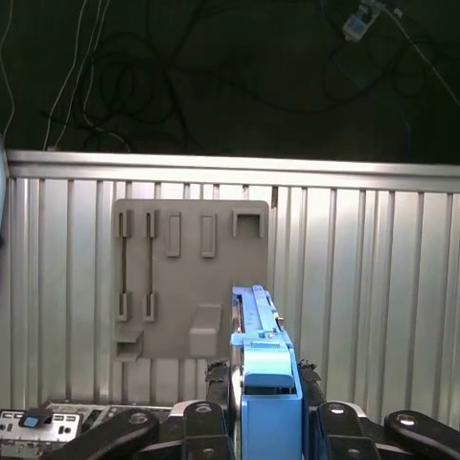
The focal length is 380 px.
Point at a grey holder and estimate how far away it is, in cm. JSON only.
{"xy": [183, 253], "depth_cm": 50.9}
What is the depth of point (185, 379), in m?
0.527
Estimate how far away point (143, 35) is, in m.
1.323
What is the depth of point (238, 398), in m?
0.137
